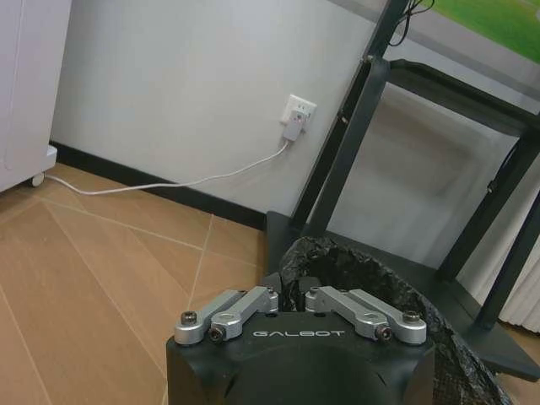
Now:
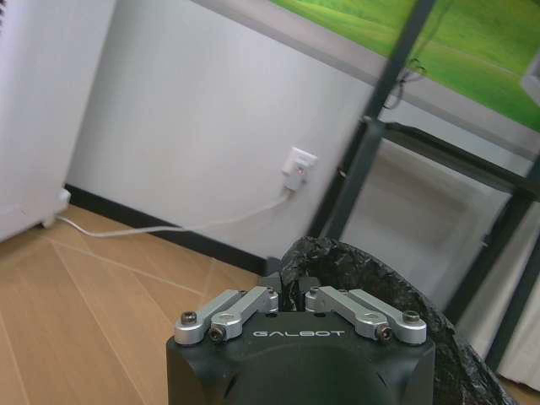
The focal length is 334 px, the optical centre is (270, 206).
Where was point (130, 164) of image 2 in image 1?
[119, 118]
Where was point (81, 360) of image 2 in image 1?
[82, 314]
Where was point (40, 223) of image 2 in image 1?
[29, 181]
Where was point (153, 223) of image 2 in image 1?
[148, 180]
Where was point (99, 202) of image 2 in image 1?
[89, 160]
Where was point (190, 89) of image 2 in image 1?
[177, 32]
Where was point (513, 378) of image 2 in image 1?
[510, 320]
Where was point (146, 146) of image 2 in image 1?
[134, 98]
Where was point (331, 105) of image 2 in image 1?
[330, 45]
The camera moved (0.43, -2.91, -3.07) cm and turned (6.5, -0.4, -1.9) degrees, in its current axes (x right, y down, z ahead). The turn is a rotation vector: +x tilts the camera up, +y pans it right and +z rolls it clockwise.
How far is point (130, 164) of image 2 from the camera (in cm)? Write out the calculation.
Same point in image 1: (119, 118)
Lens distortion: small
With the camera's turn undone = (119, 118) rotated by (-6.5, 0.4, 1.9) degrees = (128, 153)
Disparity in y = 153 - 164 = -11 px
Pixels from centre = 153 - 206 = -53 px
Depth = (focal length × move down - pixels from centre × move ahead) / disparity = (334 × (-2.91) - (-53) × (-3.07)) / (-11) = (-971.94 - 162.71) / (-11) = -1134.65 / (-11) = 103.2 cm
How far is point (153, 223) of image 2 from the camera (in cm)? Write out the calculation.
Same point in image 1: (148, 180)
Lens distortion: small
With the camera's turn undone = (148, 180) rotated by (-6.5, 0.4, 1.9) degrees = (151, 214)
Disparity in y = 214 - 223 = -9 px, too small to triangulate
Depth ≈ 105.7 cm
